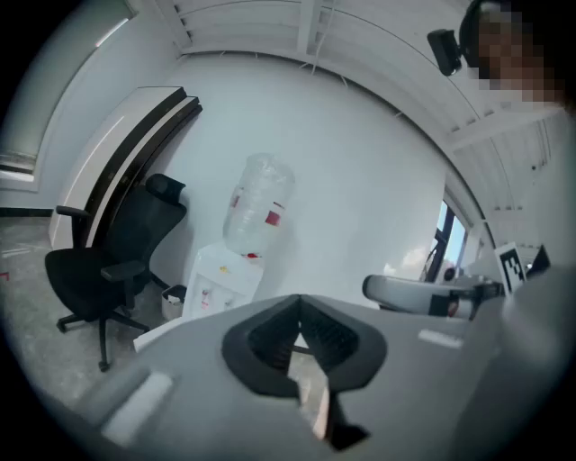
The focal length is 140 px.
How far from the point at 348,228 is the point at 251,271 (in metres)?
0.778

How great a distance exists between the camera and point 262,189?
54.6 cm

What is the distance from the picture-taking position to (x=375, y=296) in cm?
10.6

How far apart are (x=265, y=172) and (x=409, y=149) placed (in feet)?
5.103

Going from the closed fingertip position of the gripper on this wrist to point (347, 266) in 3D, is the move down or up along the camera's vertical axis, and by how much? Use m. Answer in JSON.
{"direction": "down", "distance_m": 0.244}

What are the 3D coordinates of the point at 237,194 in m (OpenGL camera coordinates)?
(-0.248, 0.158, -0.567)

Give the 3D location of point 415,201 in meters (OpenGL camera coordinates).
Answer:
(1.203, 0.278, -1.055)

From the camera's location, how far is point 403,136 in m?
1.036

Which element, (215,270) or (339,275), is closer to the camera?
(215,270)

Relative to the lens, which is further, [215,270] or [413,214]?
[413,214]

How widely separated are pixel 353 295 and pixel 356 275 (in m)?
0.179

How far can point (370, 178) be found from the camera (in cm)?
100.8

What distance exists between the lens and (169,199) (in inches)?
29.57

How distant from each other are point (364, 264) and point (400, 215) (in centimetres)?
56.5

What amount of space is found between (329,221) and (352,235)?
21.4 centimetres

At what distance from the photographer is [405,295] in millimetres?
88

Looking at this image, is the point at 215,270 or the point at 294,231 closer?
the point at 215,270

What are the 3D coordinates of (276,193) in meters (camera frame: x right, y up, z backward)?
(-0.069, 0.155, -0.565)

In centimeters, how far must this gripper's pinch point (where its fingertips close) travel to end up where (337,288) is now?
105.0

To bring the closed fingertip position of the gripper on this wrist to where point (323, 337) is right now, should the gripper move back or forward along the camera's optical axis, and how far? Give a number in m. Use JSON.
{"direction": "back", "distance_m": 0.035}

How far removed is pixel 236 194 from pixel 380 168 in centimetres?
117.3

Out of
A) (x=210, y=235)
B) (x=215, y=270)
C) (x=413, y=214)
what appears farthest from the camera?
(x=413, y=214)

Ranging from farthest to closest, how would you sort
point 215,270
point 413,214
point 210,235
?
point 413,214 → point 210,235 → point 215,270

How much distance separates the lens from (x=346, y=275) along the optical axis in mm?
1011

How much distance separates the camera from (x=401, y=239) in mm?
1053

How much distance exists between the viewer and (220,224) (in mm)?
933

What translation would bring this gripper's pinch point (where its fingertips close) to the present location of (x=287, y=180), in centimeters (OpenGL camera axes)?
(-3.2, 26.4, -45.5)
